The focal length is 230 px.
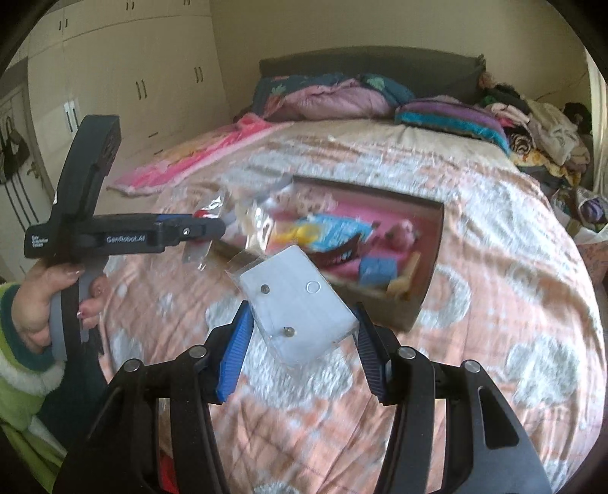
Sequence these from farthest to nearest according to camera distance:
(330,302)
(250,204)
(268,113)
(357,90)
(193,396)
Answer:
(268,113) > (357,90) > (250,204) > (330,302) > (193,396)

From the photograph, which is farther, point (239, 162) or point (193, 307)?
point (239, 162)

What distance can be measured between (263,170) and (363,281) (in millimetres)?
466

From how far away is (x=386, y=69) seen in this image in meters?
1.429

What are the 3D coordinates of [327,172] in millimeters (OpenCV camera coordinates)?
(61, -185, 543)

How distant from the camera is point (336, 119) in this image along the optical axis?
122.5 cm

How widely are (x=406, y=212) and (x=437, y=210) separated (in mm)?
55

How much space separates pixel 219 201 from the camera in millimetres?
482

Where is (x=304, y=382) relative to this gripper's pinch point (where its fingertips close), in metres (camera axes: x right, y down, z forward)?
(0.001, 0.085, 0.059)

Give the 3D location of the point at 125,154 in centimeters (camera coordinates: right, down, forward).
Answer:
(-171.8, -91.9, 164.8)

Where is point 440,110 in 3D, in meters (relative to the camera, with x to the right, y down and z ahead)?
(0.684, -0.684, 0.851)

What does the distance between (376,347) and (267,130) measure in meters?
1.210

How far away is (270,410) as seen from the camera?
169mm

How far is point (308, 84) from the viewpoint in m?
1.158

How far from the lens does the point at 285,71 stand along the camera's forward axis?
6.018 feet

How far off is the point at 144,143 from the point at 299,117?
1678 mm

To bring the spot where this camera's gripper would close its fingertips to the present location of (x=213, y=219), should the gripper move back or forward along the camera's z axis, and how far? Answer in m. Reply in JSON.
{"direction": "forward", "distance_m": 0.058}

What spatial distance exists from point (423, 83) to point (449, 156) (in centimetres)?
134.8

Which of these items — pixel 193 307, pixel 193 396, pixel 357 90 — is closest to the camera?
pixel 193 396

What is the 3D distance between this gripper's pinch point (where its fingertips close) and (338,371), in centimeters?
10.4

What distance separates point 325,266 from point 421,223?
7.07 inches

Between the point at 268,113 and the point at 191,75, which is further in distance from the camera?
the point at 191,75

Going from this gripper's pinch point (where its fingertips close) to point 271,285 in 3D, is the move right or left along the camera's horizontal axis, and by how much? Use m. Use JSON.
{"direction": "left", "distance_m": 0.019}

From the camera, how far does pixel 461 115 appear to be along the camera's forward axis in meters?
0.799

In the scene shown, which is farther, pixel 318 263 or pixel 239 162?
pixel 239 162

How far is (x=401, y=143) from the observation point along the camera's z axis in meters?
0.734

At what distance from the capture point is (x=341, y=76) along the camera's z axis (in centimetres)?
120.5
